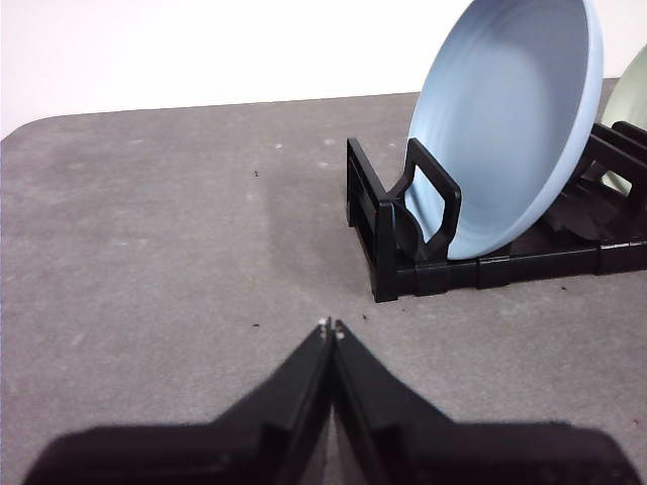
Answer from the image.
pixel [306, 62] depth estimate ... 0.723 m
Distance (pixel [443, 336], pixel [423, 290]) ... 0.043 m
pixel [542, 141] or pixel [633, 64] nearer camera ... pixel [542, 141]
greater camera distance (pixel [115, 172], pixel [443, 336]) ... pixel [115, 172]
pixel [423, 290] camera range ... 0.325 m
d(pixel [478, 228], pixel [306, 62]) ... 0.507 m
